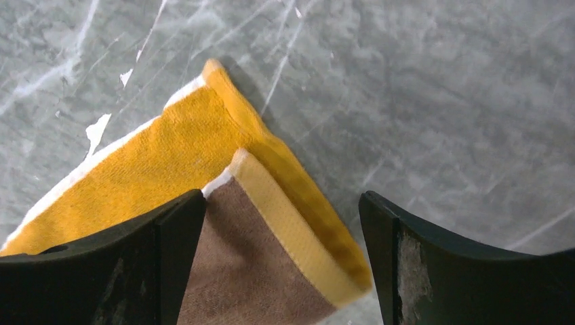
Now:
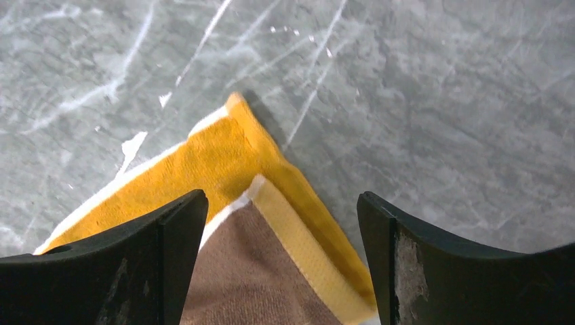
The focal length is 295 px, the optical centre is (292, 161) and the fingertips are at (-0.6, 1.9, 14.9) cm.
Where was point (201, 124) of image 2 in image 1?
[176, 96]
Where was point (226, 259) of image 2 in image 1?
[210, 239]
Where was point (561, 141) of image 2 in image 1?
[552, 93]
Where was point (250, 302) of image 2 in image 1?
[234, 283]
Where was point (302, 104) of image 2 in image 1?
[273, 72]
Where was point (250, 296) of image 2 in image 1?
[234, 277]
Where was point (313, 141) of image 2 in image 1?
[287, 111]
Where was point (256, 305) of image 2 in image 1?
[241, 286]
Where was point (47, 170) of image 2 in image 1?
[9, 162]
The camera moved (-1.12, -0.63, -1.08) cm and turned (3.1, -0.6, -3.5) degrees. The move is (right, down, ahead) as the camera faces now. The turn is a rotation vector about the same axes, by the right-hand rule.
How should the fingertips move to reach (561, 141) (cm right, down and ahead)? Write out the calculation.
Same point in image 1: (552, 93)
Lens distortion: small
Corrected for the turn = (552, 93) rotated by (-3.1, 0.6, 3.5) degrees = (558, 125)
Shift in y = 125 - 141 = -16 px
Pixels from centre = 125 - 161 = -36 px
Depth = (focal length · move down - pixels from centre · move ahead) / shift = (295 · (-0.63) - (-36) · (-1.08)) / (-16) = (-185.85 - 38.88) / (-16) = -224.73 / (-16) = 14.0 cm
Right of the camera = (x - centre x) · depth / focal length = (561 - 292) · 14.0 / 295 = 12.8 cm
Down from the camera = (y - centre y) · depth / focal length = (141 - 161) · 14.0 / 295 = -0.9 cm
Offset = (right, down, depth) - fingertips = (12.8, -0.9, 14.0) - (-0.6, 1.9, 14.9) = (13.4, -2.8, -0.9) cm
Would closing now pinch that exact spot? no
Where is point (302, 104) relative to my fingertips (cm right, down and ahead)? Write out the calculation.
Same point in image 1: (273, 72)
Lens distortion: small
Corrected for the turn = (273, 72) rotated by (-3.1, 0.6, 3.5) degrees = (281, 88)
Shift in x = 281 - 302 = -21 px
Pixels from centre = 281 - 292 = -11 px
Depth = (focal length · move right - pixels from centre · move ahead) / shift = (295 · (-1.12) - (-11) · (-1.08)) / (-21) = (-330.4 - 11.88) / (-21) = -342.28 / (-21) = 16.3 cm
Right of the camera = (x - centre x) · depth / focal length = (302 - 292) · 16.3 / 295 = 0.6 cm
Down from the camera = (y - centre y) · depth / focal length = (104 - 161) · 16.3 / 295 = -3.1 cm
Offset = (right, down, depth) - fingertips = (0.6, -3.1, 16.3) - (-0.6, 1.9, 14.9) = (1.2, -5.0, 1.4) cm
Would closing now pinch that exact spot? no
